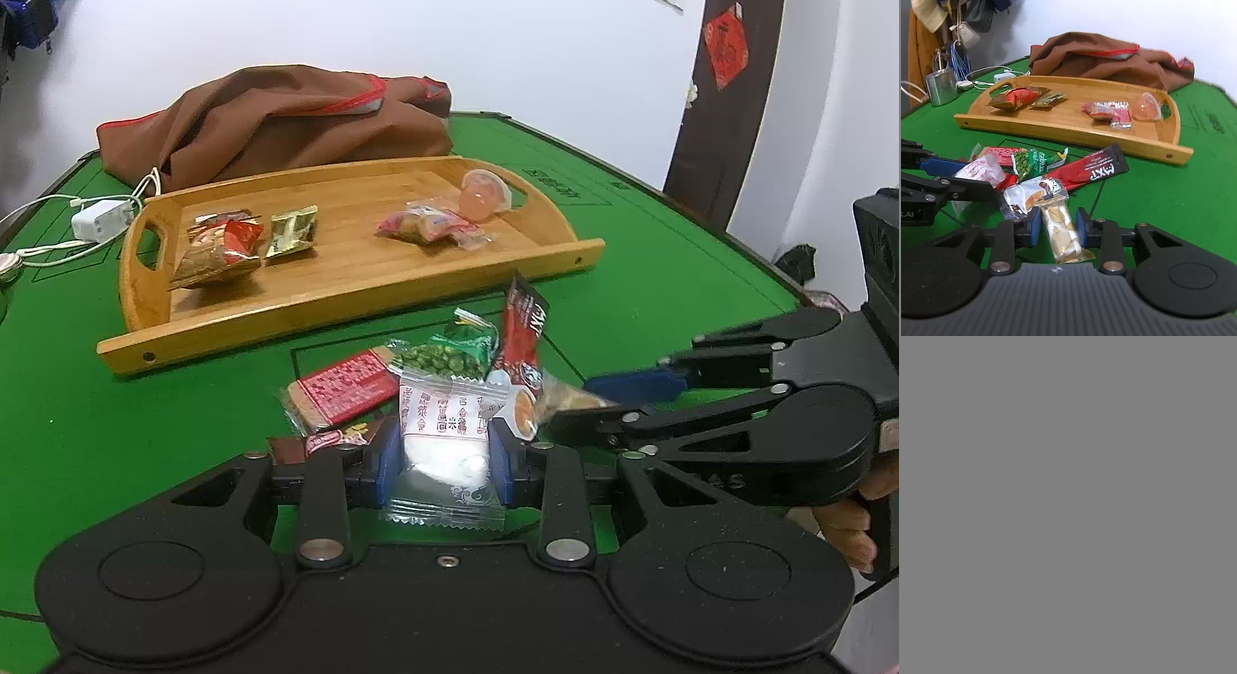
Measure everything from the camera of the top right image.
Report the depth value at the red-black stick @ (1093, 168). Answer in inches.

8 inches

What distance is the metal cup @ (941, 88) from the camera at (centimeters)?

40 centimeters

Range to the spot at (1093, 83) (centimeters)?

43 centimeters

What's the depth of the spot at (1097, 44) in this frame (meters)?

0.44 meters

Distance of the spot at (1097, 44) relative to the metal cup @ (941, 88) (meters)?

0.44 meters

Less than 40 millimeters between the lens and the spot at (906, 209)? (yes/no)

no

